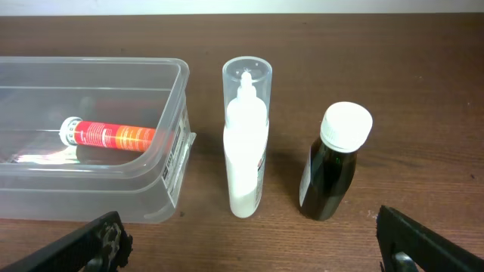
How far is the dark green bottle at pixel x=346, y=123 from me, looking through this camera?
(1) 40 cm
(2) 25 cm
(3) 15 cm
(3)
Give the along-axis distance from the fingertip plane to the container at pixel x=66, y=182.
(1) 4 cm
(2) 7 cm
(2)
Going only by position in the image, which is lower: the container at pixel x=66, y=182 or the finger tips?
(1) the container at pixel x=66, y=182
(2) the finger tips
(2)
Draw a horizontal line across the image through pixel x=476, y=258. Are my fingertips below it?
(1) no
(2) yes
(1)
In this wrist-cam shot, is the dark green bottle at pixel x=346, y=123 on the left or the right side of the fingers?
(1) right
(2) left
(1)
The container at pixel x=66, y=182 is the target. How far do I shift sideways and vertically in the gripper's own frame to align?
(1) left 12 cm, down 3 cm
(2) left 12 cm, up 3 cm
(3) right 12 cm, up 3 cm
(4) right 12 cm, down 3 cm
(1)
